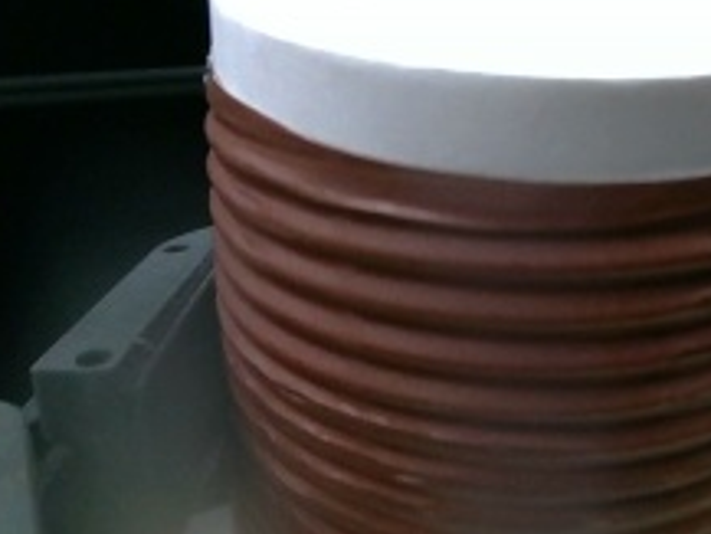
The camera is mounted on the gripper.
Query: From this vantage point, how far off is point (x=198, y=63), in metres? A rough figure will do.
Result: 1.2 m
Query: What's the depth of point (x=122, y=152) in this frame, in metres? A rough figure will do.
Result: 1.2 m
Query: please estimate depth for point (x=96, y=230)
Report lengths in metres. A rough figure will do.
Result: 1.3 m
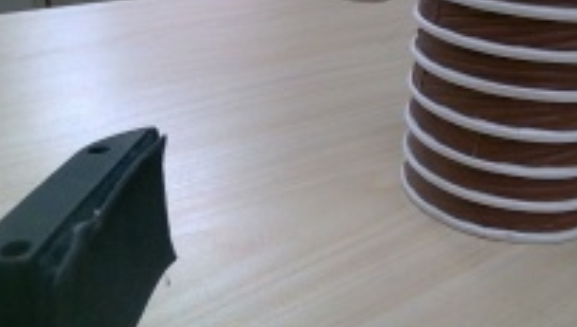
Query: From this vantage point, how far off is point (x=467, y=183), in metres? A rough figure will do.
Result: 0.2 m
Query: What's the depth of point (x=132, y=123) in this frame, in metres? A rough figure will do.
Result: 0.3 m
Query: please estimate depth for point (x=58, y=109)
Report lengths in metres. A rough figure will do.
Result: 0.3 m
